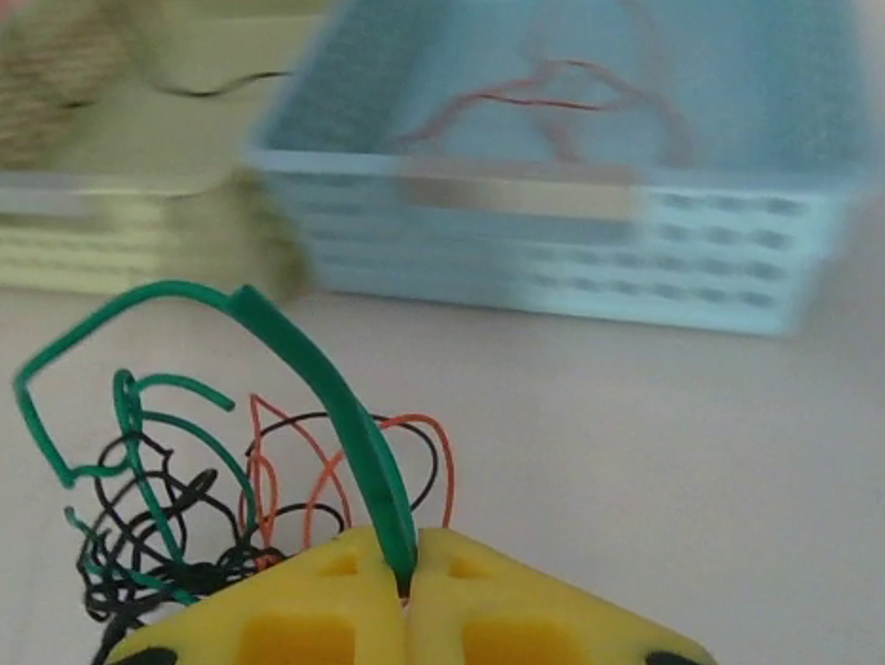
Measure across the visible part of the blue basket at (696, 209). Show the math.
Physical span ≈ 20.4 cm
Edge pixels: (285, 88), (861, 88)
Span in the image = 861 - 285 = 576 px
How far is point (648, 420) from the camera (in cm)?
26.3
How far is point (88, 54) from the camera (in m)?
0.470
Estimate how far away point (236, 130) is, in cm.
44.0
